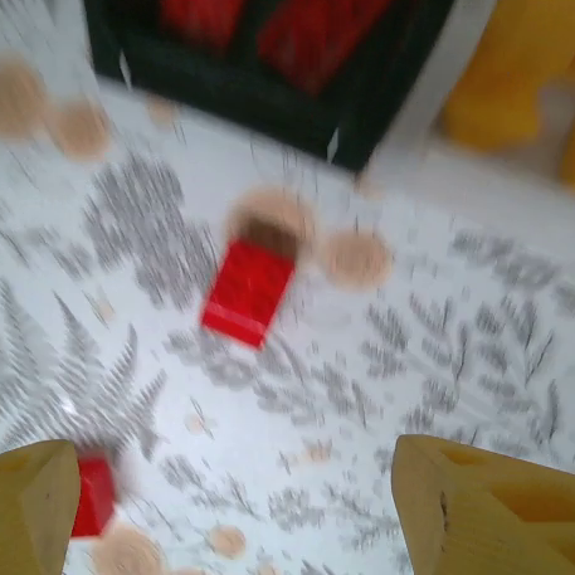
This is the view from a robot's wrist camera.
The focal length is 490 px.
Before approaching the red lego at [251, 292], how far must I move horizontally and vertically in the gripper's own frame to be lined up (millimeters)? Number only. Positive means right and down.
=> (10, 29)
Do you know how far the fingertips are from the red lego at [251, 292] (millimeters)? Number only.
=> 128
